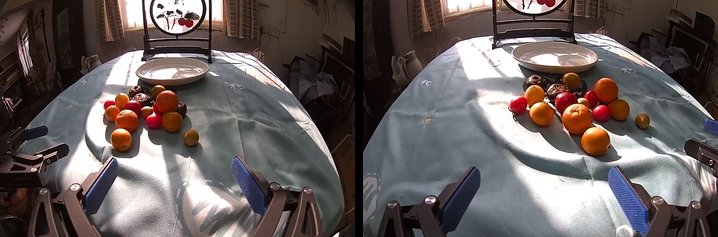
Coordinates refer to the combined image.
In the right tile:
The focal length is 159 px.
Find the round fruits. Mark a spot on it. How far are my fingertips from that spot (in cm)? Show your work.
Where the fingertips would meet: pixel (543, 163), depth ≈ 13.1 cm
Round fruits: pixel (577, 118), depth ≈ 22.2 cm
Forward = object depth - fingertip depth = 22.2 - 13.1 = 9.1 cm
Right of the fingertips ≈ 4.8 cm
Down from the fingertips ≈ -4.0 cm
Straight-line distance = √(forward² + right² + down²) = √(9.1² + 4.8² + (-4.0)²) = 11.0 cm
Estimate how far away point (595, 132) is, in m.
0.199
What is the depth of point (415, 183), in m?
0.157
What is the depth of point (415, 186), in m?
0.153
